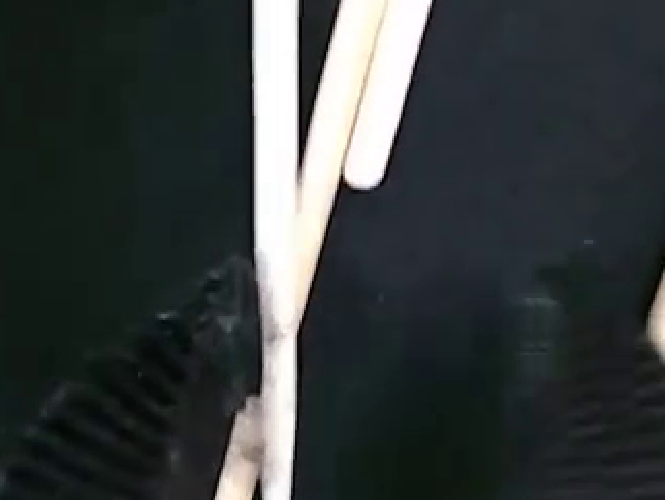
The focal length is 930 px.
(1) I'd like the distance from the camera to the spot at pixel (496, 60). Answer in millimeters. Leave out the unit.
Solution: 126
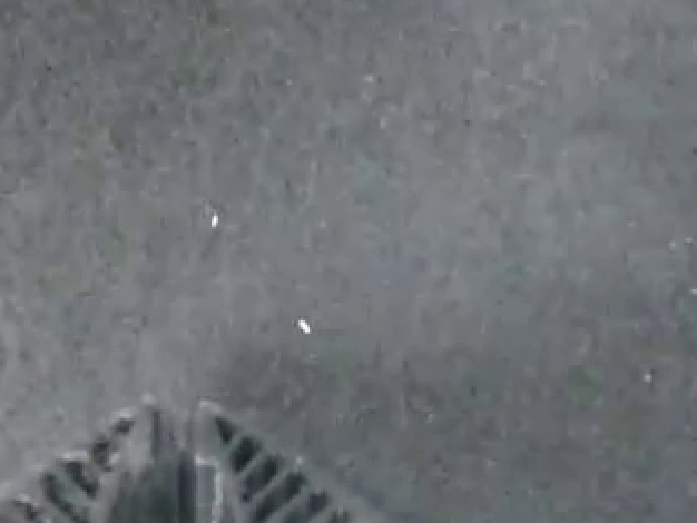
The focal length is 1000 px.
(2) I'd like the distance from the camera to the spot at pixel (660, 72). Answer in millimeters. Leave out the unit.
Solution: 149
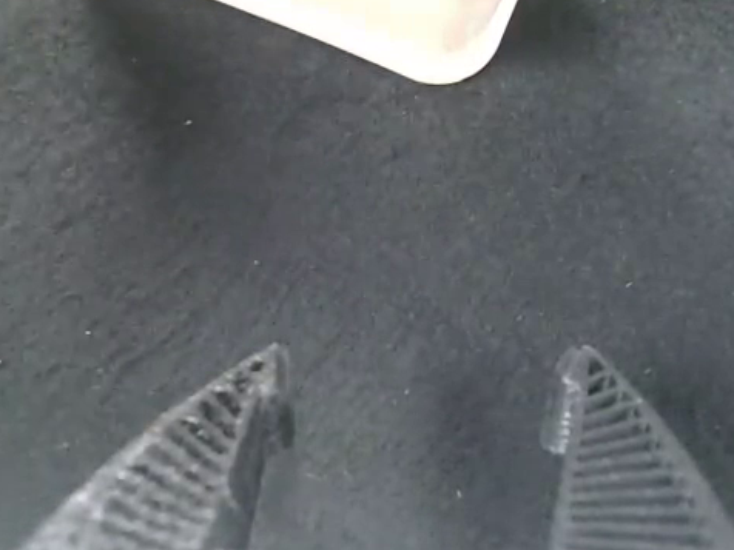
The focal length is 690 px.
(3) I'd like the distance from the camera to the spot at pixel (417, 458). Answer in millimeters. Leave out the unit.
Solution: 175
